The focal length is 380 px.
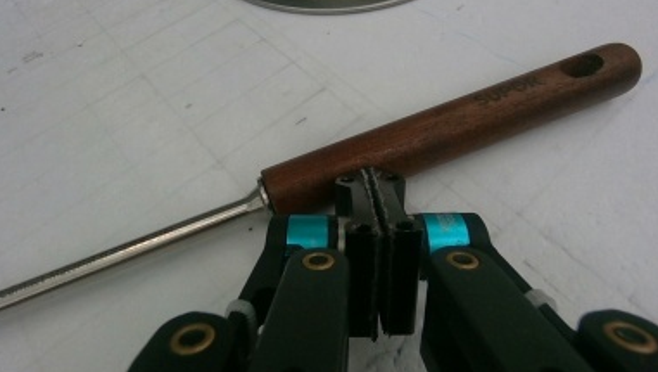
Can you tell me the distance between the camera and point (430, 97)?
13.6cm

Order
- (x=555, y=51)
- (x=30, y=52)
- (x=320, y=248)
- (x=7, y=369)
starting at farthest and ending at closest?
(x=30, y=52)
(x=555, y=51)
(x=7, y=369)
(x=320, y=248)

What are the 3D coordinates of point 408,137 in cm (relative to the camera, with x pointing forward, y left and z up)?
(10.6, -2.2, 1.4)

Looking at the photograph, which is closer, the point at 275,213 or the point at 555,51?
the point at 275,213

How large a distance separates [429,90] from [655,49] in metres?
0.09

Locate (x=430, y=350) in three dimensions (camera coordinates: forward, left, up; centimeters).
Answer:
(7.1, -1.9, -3.1)

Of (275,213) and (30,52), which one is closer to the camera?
(275,213)

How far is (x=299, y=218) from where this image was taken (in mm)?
80

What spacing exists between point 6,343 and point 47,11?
0.15 m

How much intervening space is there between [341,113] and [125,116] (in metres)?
0.08

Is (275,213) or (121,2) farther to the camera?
(121,2)

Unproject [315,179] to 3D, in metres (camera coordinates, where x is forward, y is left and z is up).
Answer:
(0.094, 0.003, 0.002)

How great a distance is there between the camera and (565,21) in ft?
0.50

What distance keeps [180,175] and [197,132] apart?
18 millimetres

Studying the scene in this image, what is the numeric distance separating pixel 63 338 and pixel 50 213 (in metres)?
0.04

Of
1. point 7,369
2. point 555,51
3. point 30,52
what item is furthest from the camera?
point 30,52

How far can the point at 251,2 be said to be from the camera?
17.0cm

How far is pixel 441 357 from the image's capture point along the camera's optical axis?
67mm

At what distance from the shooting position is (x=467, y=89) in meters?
0.14

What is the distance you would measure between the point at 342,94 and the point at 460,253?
0.284 ft

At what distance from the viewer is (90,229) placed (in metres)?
0.12

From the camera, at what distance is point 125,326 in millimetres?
102

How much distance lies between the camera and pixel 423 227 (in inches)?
3.03
